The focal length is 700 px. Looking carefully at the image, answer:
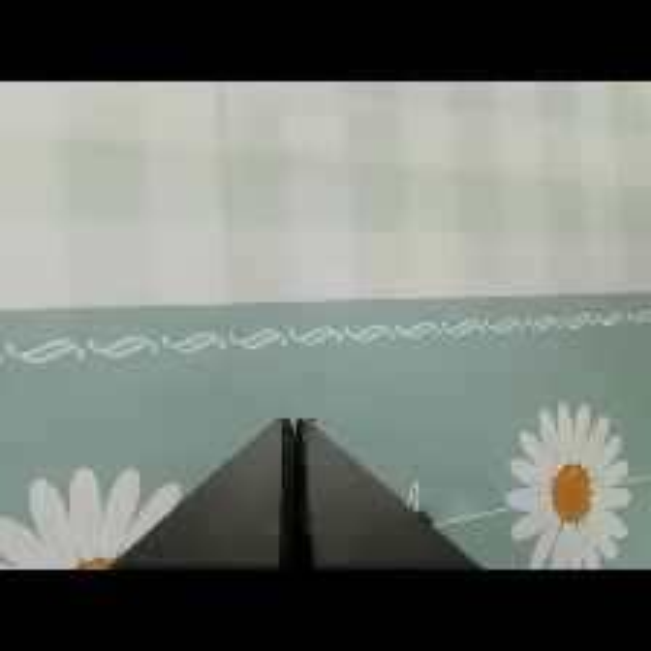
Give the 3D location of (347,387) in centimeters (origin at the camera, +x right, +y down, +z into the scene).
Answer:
(2.4, 2.8, 38.1)

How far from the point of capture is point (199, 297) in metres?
0.34

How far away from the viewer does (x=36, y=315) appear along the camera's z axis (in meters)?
0.30

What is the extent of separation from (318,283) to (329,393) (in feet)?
0.20

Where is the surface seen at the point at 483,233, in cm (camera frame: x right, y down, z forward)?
(11.3, -6.5, 43.7)

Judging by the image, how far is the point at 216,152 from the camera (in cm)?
35.0

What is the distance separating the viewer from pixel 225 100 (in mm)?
354

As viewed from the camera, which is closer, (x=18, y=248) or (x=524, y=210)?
(x=18, y=248)

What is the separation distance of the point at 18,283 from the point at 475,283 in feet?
0.86

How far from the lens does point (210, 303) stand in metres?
0.34

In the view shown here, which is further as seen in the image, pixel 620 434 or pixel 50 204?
pixel 620 434

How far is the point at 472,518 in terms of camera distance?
420 millimetres

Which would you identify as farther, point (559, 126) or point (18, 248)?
point (559, 126)

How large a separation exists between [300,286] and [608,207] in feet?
0.86

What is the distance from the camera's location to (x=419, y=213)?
0.41 meters

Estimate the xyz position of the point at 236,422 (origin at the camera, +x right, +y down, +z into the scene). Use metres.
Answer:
(-0.033, 0.043, 0.347)

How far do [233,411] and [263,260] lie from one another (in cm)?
7.9

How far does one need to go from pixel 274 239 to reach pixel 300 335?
52 millimetres

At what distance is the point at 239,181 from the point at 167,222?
46 millimetres

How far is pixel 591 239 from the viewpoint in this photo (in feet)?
1.60

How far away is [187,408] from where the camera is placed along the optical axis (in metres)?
0.34
